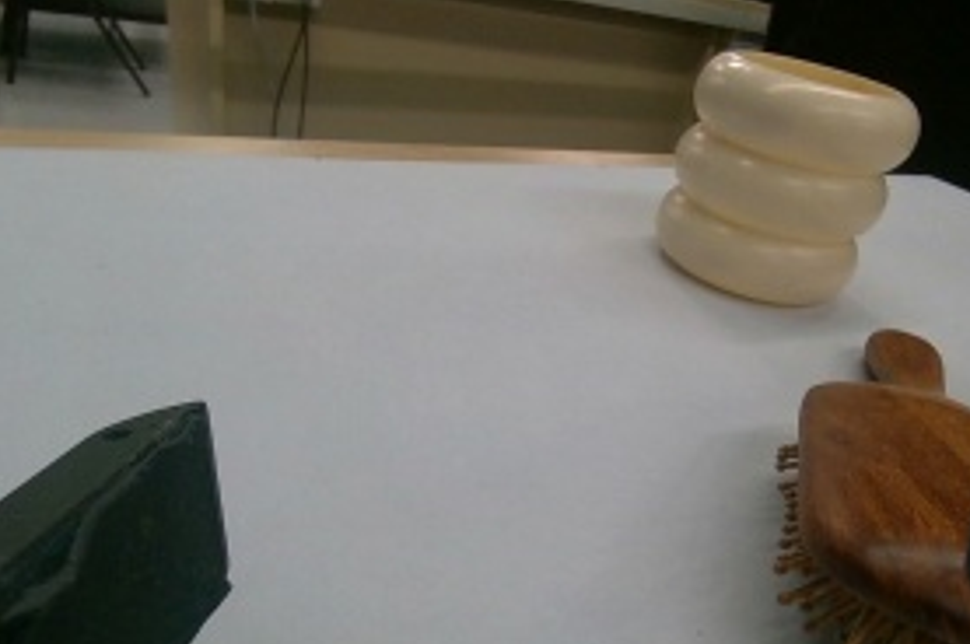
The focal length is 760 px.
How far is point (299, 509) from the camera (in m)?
0.196
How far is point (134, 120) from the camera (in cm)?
251.3
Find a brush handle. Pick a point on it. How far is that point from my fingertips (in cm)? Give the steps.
Where the fingertips would meet: at (579, 466), depth: about 11.4 cm
Brush handle: at (905, 362), depth: about 30.4 cm
Ahead = object depth - fingertip depth = 30.4 - 11.4 = 19.0 cm
Right of the fingertips: about 14.7 cm
Down from the fingertips: about -2.9 cm
Straight-line distance = sqrt(ahead^2 + right^2 + down^2) = sqrt(19.0^2 + 14.7^2 + (-2.9)^2) = 24.2 cm
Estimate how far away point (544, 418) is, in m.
0.254
